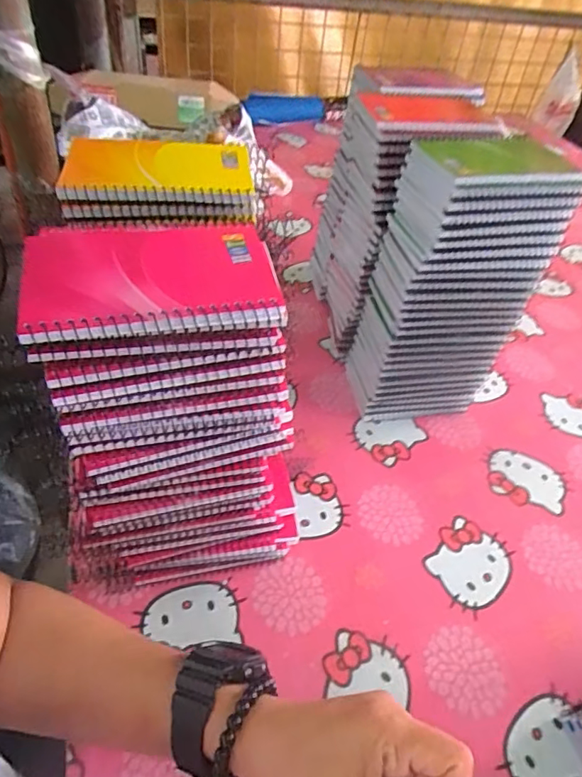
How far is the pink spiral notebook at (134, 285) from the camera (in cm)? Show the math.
Edges: (18, 297), (277, 278)
Real span ≈ 14.7 cm
Span in pixels = √((277 − 18)² + (297 − 278)²) = 260 px
Focal length ≈ 520 px
Distance = focal length × real span / span in pixels = 520 × 14.7 / 260 = 29.4 cm
